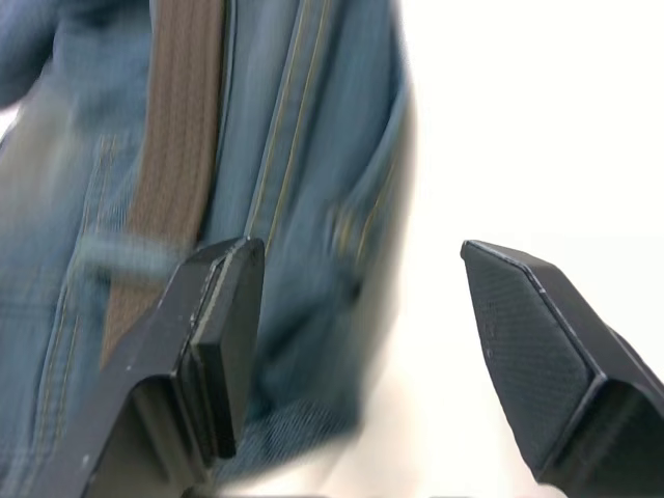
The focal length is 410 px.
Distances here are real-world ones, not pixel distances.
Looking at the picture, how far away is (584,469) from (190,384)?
0.063 m

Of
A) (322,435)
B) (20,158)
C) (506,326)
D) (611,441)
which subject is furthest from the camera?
(20,158)

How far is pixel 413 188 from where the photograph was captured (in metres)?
0.142

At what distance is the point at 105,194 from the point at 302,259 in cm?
8.6

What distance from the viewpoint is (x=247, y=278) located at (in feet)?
0.258

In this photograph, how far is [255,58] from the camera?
5.76 inches

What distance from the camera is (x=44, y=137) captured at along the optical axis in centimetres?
18.7

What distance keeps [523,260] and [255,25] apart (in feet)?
0.411

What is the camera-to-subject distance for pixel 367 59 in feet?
0.500

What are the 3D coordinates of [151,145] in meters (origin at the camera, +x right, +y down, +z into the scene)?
(-0.064, -0.036, 0.147)

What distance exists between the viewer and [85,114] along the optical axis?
0.603 ft

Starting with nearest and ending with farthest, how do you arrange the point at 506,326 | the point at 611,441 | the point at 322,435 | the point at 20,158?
1. the point at 611,441
2. the point at 506,326
3. the point at 322,435
4. the point at 20,158

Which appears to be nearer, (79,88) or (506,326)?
(506,326)

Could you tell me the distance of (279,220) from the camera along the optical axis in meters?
0.135

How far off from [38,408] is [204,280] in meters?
0.109

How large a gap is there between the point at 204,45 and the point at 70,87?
0.286 feet

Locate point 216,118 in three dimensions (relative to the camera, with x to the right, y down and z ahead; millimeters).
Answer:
(-41, -46, 149)

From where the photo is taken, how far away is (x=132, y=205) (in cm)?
14.3

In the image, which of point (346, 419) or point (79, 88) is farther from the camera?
point (79, 88)

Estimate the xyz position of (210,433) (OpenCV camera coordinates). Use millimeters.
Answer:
(-19, 30, 66)

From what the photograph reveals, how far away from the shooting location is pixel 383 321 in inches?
5.17

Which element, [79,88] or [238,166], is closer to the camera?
[238,166]

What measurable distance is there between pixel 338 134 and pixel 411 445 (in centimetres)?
10.4
